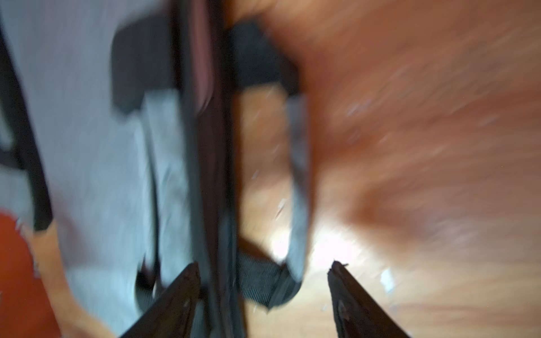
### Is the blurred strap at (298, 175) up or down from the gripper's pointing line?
up

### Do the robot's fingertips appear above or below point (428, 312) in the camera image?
above

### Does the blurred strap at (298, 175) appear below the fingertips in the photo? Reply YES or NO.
NO

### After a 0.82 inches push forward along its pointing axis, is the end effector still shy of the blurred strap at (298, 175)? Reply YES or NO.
YES

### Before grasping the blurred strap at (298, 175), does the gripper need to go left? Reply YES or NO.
NO

